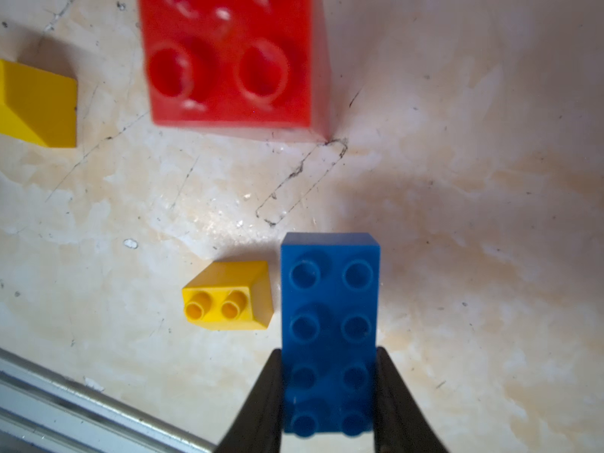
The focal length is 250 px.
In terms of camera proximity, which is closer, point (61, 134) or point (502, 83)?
point (502, 83)

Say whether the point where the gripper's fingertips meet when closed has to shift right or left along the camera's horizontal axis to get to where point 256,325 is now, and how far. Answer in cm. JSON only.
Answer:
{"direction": "left", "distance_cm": 2.9}

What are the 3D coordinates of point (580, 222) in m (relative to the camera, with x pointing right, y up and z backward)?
(0.136, 0.002, -0.114)

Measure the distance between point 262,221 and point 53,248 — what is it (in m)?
0.124

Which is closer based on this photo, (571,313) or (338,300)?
(338,300)

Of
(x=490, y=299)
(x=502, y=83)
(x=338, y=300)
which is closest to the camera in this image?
(x=338, y=300)

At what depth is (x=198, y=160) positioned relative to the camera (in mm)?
133

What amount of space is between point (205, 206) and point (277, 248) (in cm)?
4.3

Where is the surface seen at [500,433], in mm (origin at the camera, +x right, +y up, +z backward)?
(121, -118, -147)

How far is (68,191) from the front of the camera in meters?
0.147

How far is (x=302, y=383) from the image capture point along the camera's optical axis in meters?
0.084

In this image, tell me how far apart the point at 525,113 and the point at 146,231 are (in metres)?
0.197

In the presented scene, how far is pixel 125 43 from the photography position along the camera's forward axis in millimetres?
125

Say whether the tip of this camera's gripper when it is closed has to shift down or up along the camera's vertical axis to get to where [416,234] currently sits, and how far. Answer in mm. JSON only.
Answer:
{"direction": "up", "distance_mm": 45}

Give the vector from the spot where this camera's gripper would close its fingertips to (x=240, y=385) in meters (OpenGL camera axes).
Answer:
(-0.046, -0.043, -0.068)

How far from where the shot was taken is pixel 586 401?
13.5cm

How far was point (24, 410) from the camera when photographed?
0.625ft

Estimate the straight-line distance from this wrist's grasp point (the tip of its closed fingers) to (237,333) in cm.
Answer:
7.5

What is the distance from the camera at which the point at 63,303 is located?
0.166 meters

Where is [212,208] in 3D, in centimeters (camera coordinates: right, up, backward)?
(-4.7, 0.9, -13.8)

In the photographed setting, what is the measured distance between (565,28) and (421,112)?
65 mm

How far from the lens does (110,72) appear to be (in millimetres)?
129

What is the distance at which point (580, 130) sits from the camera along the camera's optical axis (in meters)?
0.105

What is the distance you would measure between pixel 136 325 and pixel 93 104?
117 millimetres

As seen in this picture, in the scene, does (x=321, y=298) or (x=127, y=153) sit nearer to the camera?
(x=321, y=298)

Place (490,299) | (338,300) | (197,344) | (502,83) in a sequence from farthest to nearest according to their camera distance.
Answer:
(197,344) → (490,299) → (502,83) → (338,300)

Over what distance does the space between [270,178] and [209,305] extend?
63mm
